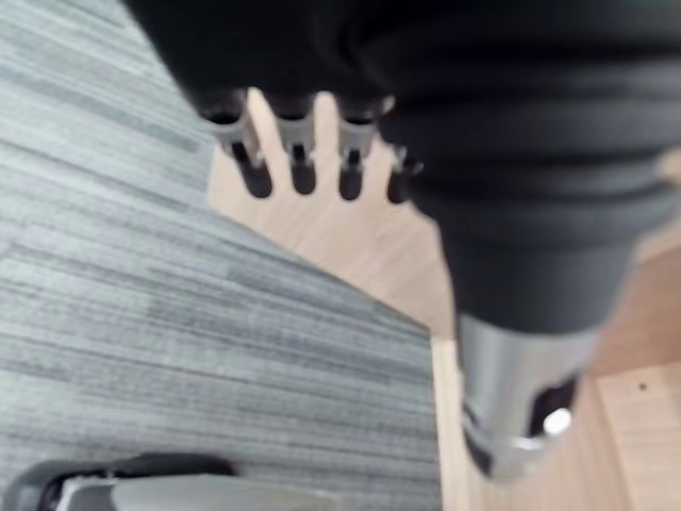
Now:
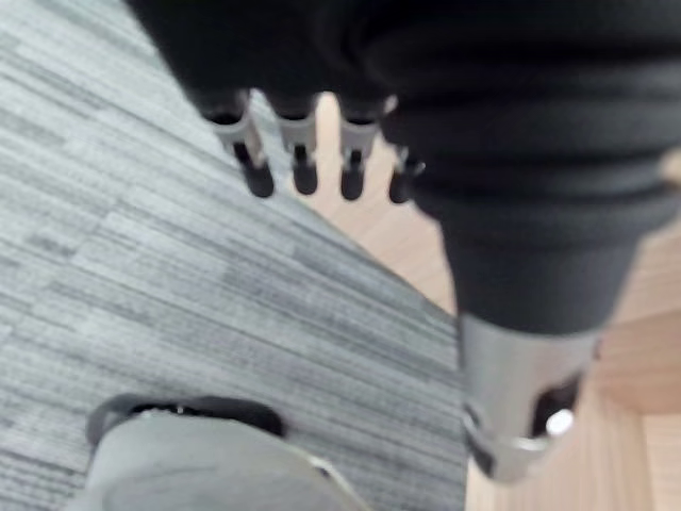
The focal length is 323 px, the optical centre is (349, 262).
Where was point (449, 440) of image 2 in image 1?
[419, 439]
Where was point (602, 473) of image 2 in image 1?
[567, 440]
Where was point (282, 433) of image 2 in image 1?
[238, 472]
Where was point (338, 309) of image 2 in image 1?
[286, 325]
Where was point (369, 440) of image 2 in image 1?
[335, 456]
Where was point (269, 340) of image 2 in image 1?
[211, 371]
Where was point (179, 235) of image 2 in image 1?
[89, 273]
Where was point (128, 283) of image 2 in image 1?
[32, 337]
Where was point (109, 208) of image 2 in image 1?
[2, 254]
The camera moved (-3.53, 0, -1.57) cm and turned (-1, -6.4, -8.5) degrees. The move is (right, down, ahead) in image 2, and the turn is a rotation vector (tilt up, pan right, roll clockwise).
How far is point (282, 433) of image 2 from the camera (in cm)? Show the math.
Same point in image 1: (238, 472)
Lens distortion: small
With the camera's turn undone = (238, 472) rotated by (1, 6.4, 8.5) degrees = (250, 442)
Parallax in x = 250 - 282 = -32 px
Pixels from centre = 250 - 349 = -99 px
Depth = (focal length * move right - pixels from centre * move ahead) / parallax = (323 * (-3.53) - (-99) * (-1.57)) / (-32) = (-1140.19 - 155.43) / (-32) = -1295.62 / (-32) = 40.5 cm
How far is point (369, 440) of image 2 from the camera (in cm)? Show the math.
Same point in image 1: (335, 456)
Lens distortion: small
With the camera's turn undone = (335, 456) rotated by (1, 6.4, 8.5) degrees = (343, 446)
Parallax in x = 343 - 369 = -26 px
Pixels from centre = 343 - 349 = -6 px
Depth = (focal length * move right - pixels from centre * move ahead) / parallax = (323 * (-3.53) - (-6) * (-1.57)) / (-26) = (-1140.19 - 9.42) / (-26) = -1149.61 / (-26) = 44.2 cm
